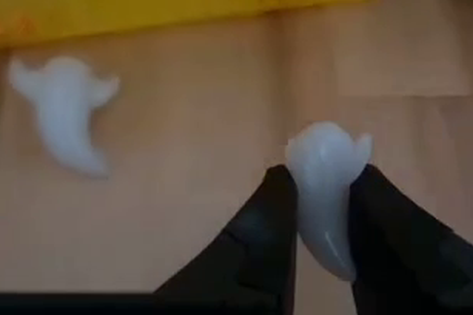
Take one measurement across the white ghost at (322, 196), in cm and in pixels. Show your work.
Physical span ≈ 2.9 cm
Opposite edges: (314, 258), (333, 122)
Apparent span = √((333 - 314)² + (258 - 122)²) = 137 px
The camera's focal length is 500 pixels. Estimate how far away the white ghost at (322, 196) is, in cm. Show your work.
Depth = focal length · physical span / apparent span = 500 · 2.9 / 137 = 10.6 cm
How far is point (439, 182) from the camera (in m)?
0.14
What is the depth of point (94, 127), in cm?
13.3
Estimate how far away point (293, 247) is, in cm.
7.7
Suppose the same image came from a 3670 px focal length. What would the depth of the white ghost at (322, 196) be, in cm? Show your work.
Depth = focal length · physical span / apparent span = 3670 · 2.9 / 137 = 77.7 cm
